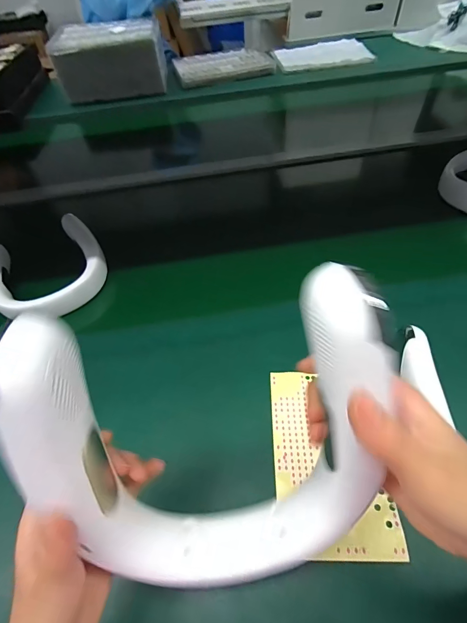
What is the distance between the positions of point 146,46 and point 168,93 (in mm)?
130

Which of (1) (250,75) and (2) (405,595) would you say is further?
(1) (250,75)

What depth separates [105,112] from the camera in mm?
1083

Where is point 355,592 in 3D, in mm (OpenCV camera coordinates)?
(108, 249, 290)

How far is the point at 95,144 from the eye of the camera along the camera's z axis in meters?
1.213

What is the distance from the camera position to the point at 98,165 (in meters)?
1.532

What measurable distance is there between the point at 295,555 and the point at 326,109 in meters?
1.667

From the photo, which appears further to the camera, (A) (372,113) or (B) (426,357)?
(A) (372,113)

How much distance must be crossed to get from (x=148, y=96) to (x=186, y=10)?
0.522m

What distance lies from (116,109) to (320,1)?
862 millimetres

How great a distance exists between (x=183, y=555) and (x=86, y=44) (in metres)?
1.321

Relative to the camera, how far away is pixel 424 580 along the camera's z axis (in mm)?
287

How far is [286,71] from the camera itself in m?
1.113

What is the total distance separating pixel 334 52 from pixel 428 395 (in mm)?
1390

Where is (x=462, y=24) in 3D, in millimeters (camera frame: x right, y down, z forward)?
(801, -1003, 1145)

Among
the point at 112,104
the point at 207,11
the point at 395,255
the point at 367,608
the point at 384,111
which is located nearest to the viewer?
the point at 367,608

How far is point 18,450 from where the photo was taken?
0.150m

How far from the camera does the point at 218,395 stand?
16.29 inches

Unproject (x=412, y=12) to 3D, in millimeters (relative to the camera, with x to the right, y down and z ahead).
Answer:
(685, -1142, 1253)

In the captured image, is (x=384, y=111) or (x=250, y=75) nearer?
(x=250, y=75)

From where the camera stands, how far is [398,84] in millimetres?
1366

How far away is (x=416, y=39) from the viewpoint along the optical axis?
48.45 inches

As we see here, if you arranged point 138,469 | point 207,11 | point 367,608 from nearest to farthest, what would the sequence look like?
1. point 138,469
2. point 367,608
3. point 207,11
